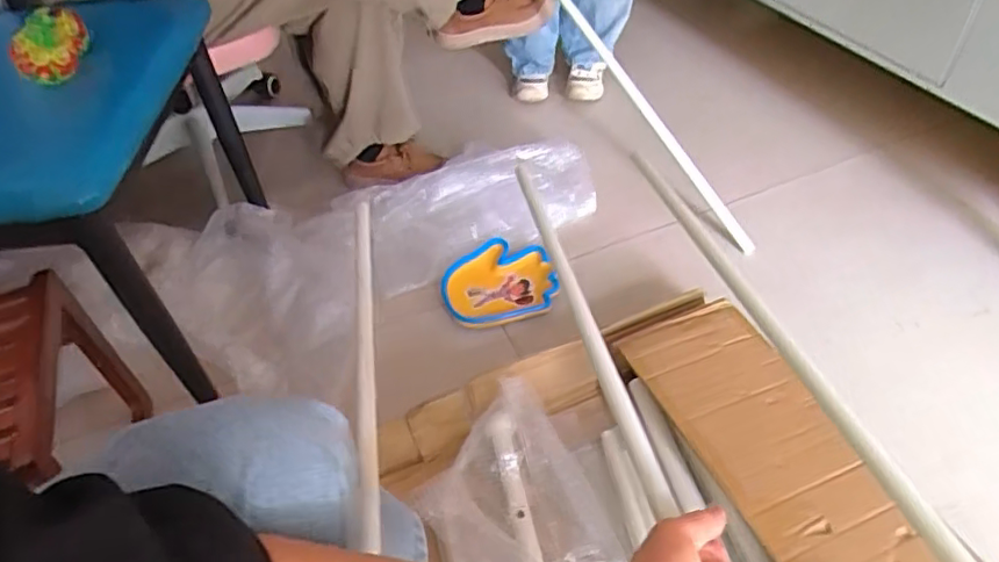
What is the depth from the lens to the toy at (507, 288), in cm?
106.5
